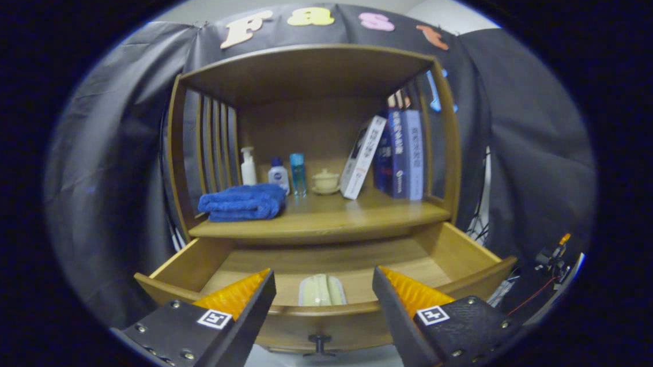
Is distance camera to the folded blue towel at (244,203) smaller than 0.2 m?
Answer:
no
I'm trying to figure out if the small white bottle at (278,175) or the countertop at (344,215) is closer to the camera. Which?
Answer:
the countertop
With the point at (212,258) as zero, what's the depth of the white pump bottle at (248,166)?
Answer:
0.221 m
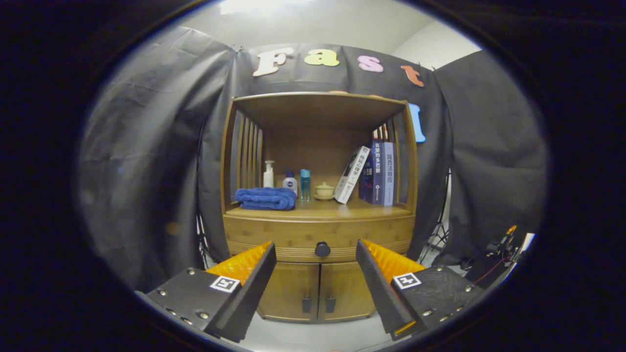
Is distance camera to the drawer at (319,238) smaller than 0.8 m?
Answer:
yes
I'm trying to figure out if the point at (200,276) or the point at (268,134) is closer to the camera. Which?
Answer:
the point at (200,276)
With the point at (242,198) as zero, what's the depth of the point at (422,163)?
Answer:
0.374 m
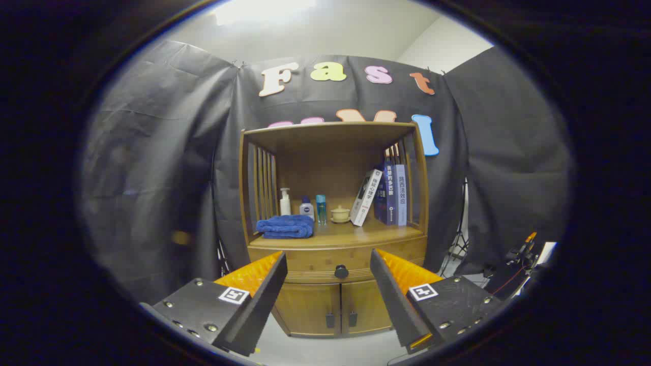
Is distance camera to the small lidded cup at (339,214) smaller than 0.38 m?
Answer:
no
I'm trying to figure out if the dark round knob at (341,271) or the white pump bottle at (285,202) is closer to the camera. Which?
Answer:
the dark round knob
